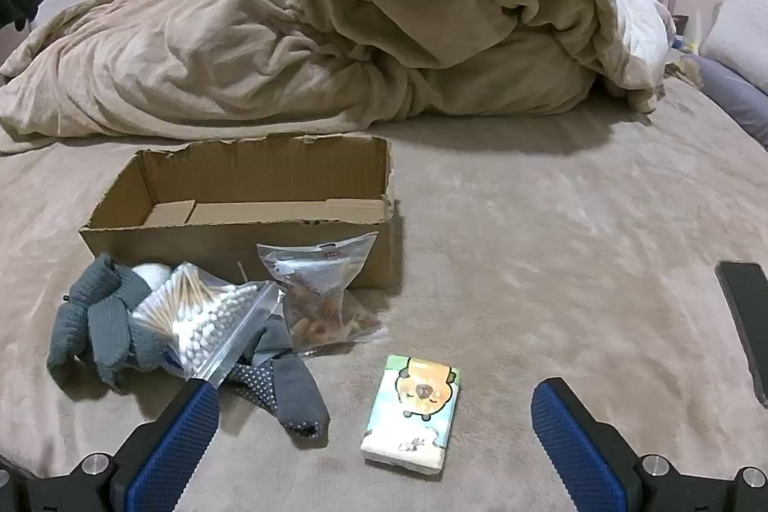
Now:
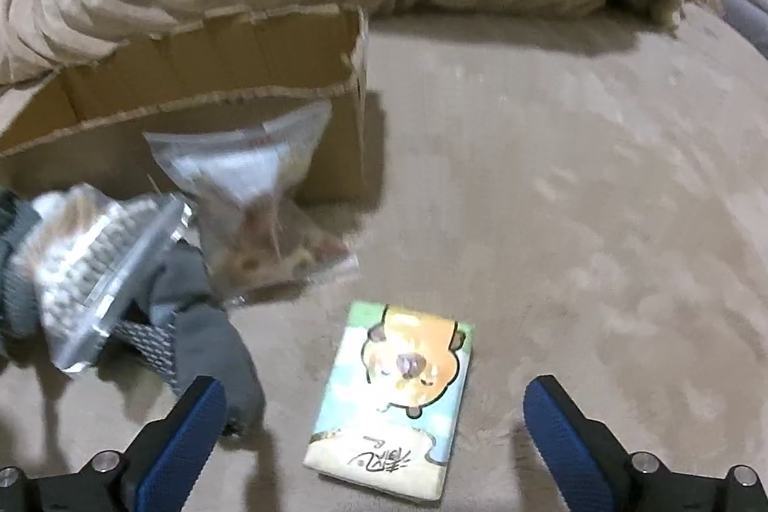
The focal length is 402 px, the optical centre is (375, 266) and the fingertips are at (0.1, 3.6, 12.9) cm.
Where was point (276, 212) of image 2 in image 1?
[342, 298]
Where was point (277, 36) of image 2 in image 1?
[324, 155]
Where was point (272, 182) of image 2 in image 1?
[340, 280]
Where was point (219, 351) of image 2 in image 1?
[302, 384]
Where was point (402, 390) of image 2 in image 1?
[419, 405]
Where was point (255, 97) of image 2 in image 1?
[326, 221]
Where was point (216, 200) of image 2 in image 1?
[303, 289]
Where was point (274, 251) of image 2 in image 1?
[339, 322]
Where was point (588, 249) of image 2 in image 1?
[540, 320]
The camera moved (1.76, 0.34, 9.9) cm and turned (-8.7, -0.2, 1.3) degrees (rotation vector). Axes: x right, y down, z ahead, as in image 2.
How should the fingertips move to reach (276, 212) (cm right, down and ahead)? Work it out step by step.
Match in image 1: (342, 298)
Lens distortion: small
Without the rotation = (342, 298) rotated by (8.7, 0.2, -1.3) degrees = (343, 238)
Disparity in x = 343 − 276 = 67 px
Pixels from centre = 343 − 375 = -32 px
Depth = (focal length × move right − pixels from centre × move ahead) / disparity = (402 × 1.76 − (-32) × 9.9) / 67 = (707.52 − (-316.8)) / 67 = 1024.32 / 67 = 15.3 cm
Right of the camera ≈ -3.9 cm
Down from the camera ≈ -2.1 cm
Offset = (right, down, depth) − fingertips = (-3.9, -2.1, 15.3) − (0.1, 3.6, 12.9) = (-4.0, -5.7, 2.4) cm
Between the fingers? no
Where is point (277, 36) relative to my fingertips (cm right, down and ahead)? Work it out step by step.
Match in image 1: (324, 155)
Lens distortion: too large to triangulate
Depth ≈ 23.1 cm
Right of the camera ≈ -6.5 cm
Down from the camera ≈ -15.5 cm
Offset = (right, down, depth) − fingertips = (-6.5, -15.5, 23.1) − (0.1, 3.6, 12.9) = (-6.6, -19.1, 10.2) cm
Between the fingers? no
